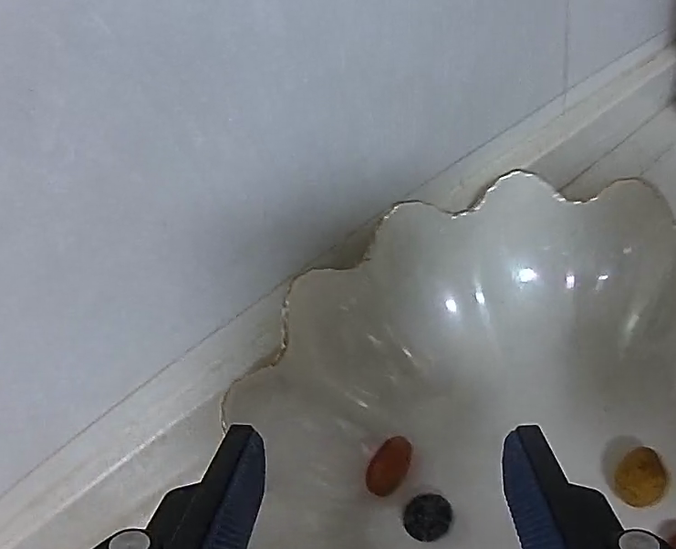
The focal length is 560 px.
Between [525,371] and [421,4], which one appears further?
[525,371]

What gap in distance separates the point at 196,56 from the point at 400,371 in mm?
173

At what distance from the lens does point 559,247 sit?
0.892 ft

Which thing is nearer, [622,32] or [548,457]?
[548,457]

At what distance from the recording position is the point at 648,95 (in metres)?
0.360

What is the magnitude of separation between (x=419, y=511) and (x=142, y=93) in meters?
0.201

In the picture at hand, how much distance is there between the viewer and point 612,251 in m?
0.263

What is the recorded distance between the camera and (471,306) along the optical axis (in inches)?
11.07

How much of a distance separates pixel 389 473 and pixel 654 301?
160 mm

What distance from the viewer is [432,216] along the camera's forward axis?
0.900ft

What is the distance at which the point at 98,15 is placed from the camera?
0.152 meters

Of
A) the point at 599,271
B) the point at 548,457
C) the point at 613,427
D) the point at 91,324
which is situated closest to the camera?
the point at 548,457

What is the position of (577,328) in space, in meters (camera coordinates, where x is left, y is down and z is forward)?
(-0.125, 0.028, 0.274)

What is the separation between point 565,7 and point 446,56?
95 millimetres

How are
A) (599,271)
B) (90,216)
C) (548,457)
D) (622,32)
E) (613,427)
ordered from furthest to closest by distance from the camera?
1. (622,32)
2. (599,271)
3. (613,427)
4. (90,216)
5. (548,457)

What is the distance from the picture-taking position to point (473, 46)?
0.255m

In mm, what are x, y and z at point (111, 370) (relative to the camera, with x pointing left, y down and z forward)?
(104, 43, 239)

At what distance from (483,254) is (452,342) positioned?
1.86 inches

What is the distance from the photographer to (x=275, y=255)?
26.1 cm

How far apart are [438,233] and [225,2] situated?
153mm

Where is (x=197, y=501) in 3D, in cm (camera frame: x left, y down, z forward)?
(2.5, 3.9, 9.0)

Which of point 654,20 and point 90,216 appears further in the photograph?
point 654,20

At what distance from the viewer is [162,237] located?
0.710 ft
